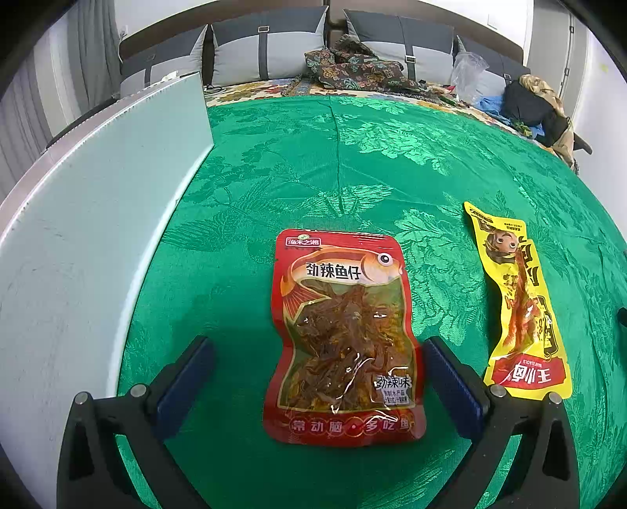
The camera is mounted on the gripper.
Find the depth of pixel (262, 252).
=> 5.9 in.
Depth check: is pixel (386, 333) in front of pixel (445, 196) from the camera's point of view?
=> Yes.
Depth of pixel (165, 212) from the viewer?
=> 6.5 in.
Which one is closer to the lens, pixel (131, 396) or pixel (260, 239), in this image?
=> Pixel (131, 396) is nearer the lens.
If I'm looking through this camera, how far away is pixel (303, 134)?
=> Depth: 10.0 in.
